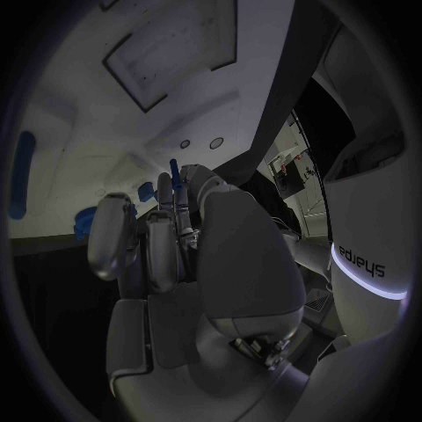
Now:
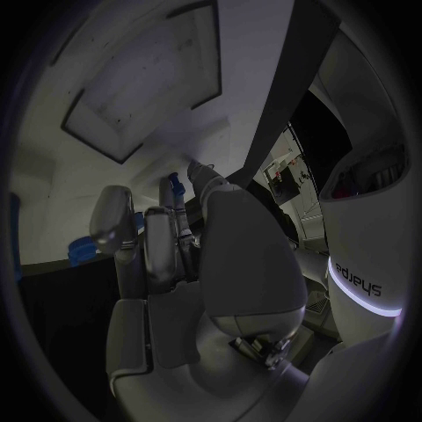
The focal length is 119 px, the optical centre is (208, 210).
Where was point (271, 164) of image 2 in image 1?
[276, 157]
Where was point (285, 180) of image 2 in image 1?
[290, 174]
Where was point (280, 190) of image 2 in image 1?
[284, 183]
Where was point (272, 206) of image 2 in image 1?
[277, 199]
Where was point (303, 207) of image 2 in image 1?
[307, 203]
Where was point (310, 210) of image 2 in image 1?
[314, 207]
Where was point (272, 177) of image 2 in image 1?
[277, 170]
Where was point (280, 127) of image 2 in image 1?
[285, 114]
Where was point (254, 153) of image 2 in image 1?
[261, 135]
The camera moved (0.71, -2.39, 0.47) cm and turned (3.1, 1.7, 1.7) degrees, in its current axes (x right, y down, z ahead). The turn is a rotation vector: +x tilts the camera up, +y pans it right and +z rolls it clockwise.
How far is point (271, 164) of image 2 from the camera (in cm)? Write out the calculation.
In image 1: (276, 157)
Lens distortion: too large to triangulate
Estimated depth ≈ 138.0 cm
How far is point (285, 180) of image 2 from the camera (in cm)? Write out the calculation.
In image 1: (290, 174)
Lens distortion: too large to triangulate
Estimated depth ≈ 147.5 cm
